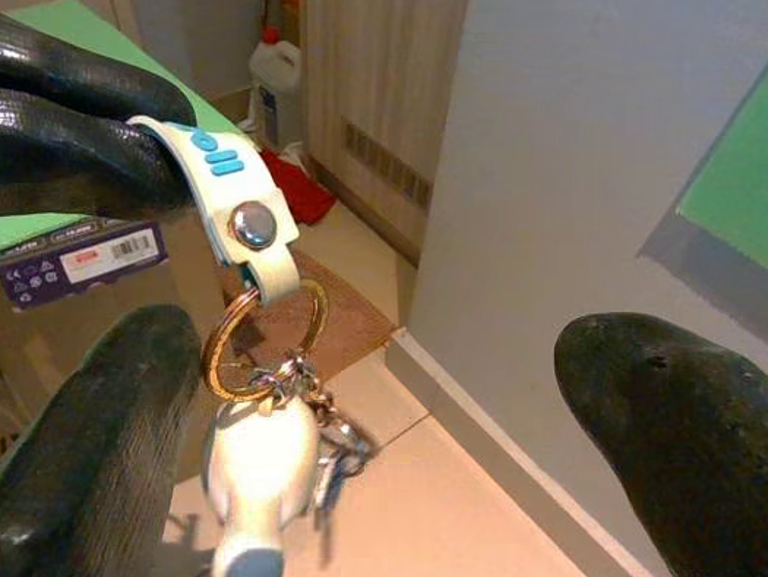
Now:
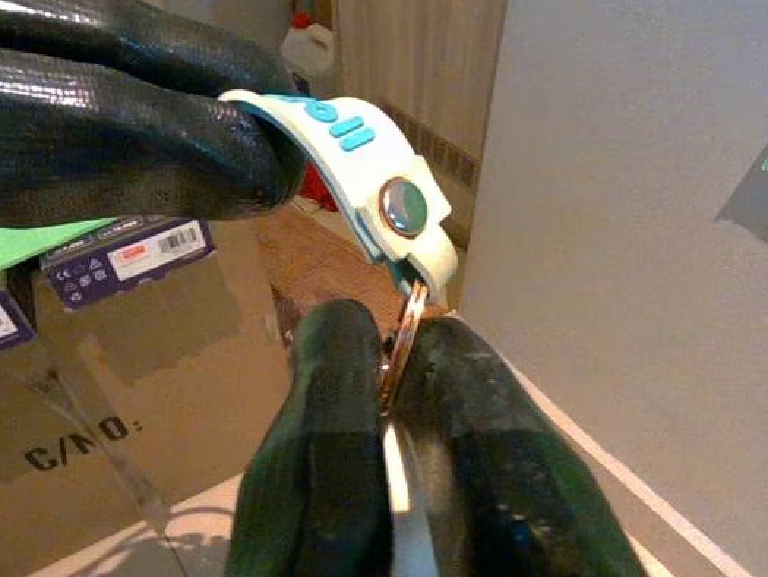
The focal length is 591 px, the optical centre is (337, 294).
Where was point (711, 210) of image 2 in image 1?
[634, 246]
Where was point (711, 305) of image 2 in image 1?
hidden
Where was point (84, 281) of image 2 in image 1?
[34, 282]
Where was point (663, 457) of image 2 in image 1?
[590, 475]
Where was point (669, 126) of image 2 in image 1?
[599, 166]
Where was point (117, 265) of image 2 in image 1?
[69, 268]
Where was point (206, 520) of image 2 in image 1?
hidden
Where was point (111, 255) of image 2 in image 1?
[64, 258]
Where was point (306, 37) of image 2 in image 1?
[275, 53]
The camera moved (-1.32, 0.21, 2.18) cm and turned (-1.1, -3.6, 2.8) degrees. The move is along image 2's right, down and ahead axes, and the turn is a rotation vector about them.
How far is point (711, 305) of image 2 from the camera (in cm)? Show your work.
Same point in image 1: hidden, so can't triangulate
Depth by eye: about 52.4 cm
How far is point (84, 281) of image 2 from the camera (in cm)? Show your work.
Same point in image 1: (34, 282)
Lens distortion: small
Corrected for the turn = (34, 282) rotated by (1.1, 3.6, -2.8) degrees = (79, 285)
Disparity in x = 79 - 84 = -5 px, too small to triangulate
Depth by eye: about 46.1 cm
